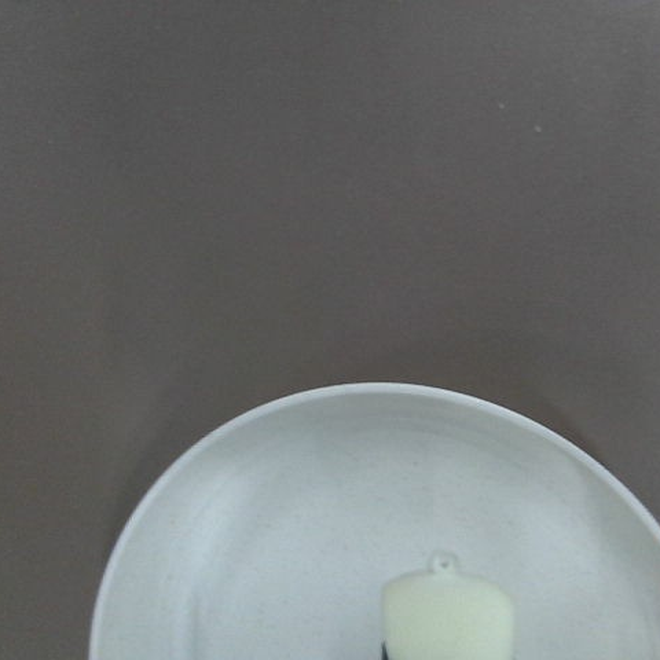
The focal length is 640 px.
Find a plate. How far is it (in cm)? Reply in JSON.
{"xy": [259, 550], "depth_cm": 22.3}
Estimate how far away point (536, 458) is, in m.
0.198
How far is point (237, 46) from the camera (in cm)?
22.7
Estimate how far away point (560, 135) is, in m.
0.213
